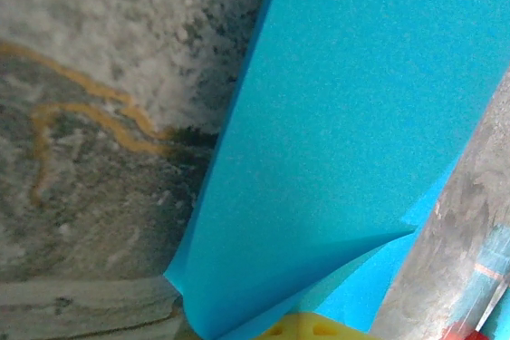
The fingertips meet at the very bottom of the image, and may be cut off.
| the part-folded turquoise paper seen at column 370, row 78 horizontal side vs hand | right |
